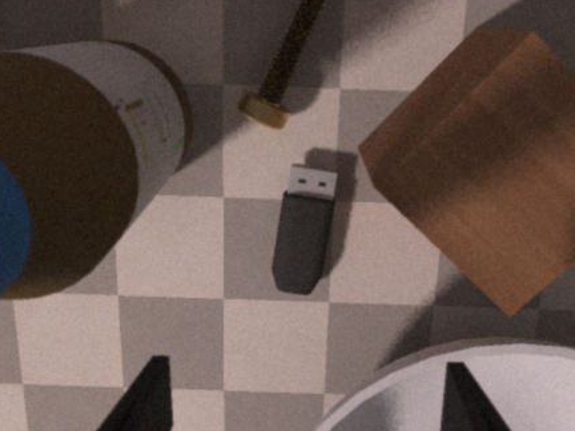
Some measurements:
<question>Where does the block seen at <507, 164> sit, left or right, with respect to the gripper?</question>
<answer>right</answer>
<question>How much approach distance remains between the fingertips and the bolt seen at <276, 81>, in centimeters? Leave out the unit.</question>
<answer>7.4</answer>
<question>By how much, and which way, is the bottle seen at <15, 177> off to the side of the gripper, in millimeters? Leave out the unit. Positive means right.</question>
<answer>-45</answer>
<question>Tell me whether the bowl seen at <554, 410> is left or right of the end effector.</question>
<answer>right</answer>
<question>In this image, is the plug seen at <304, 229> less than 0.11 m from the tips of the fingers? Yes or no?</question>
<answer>yes</answer>
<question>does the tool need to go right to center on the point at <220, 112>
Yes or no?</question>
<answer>no</answer>
